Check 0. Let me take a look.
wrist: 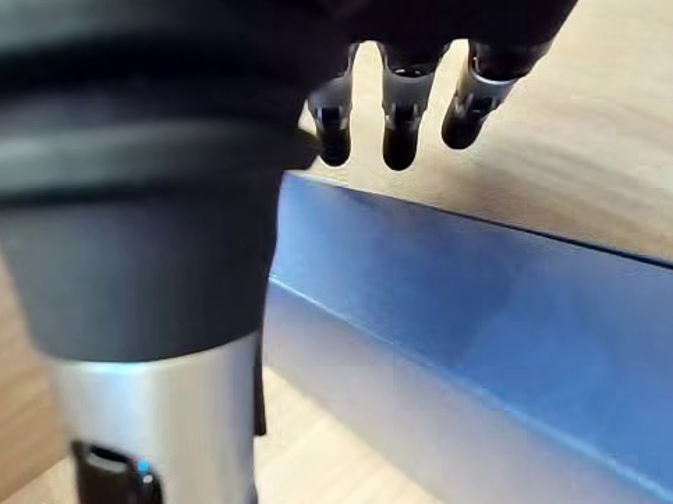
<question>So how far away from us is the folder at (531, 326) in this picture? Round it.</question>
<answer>about 0.11 m</answer>
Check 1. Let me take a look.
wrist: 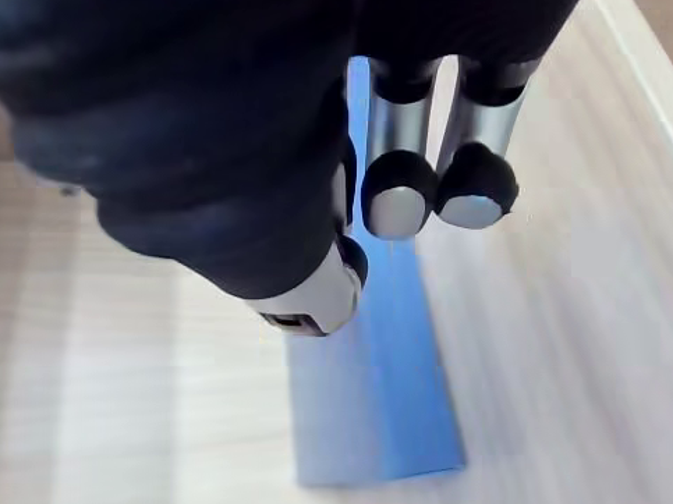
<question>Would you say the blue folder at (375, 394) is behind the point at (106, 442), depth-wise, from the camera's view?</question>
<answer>no</answer>
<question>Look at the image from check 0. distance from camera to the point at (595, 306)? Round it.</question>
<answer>about 0.13 m</answer>
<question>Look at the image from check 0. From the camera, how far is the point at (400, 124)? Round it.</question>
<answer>about 0.17 m</answer>
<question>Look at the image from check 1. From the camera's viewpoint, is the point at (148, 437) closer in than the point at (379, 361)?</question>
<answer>no</answer>
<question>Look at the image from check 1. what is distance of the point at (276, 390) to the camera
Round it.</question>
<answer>about 0.41 m</answer>
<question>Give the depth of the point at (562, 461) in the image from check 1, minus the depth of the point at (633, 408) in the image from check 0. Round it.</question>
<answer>0.06 m</answer>
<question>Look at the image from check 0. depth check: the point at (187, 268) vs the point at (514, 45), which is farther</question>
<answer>the point at (514, 45)</answer>
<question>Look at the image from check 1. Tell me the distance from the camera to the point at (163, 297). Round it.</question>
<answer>about 0.43 m</answer>
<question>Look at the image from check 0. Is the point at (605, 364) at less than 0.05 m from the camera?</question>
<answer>no</answer>
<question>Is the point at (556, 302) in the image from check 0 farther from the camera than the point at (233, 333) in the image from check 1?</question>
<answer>no</answer>
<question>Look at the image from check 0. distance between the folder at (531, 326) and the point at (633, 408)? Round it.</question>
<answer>about 0.03 m</answer>
